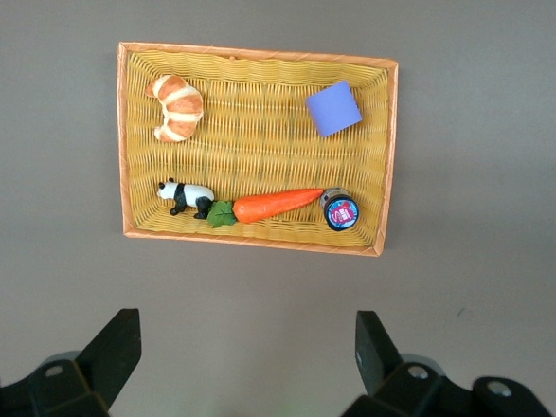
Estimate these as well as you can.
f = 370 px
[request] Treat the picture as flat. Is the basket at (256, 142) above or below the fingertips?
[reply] above
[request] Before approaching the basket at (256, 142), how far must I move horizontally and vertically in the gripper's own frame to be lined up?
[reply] left 1.4 cm, then up 10.6 cm
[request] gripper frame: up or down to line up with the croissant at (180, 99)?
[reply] up
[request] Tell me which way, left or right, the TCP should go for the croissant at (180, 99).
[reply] left
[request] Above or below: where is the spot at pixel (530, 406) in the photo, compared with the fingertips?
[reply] below
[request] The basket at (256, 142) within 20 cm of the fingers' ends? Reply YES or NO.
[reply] NO
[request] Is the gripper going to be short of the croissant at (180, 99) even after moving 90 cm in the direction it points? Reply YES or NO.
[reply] NO
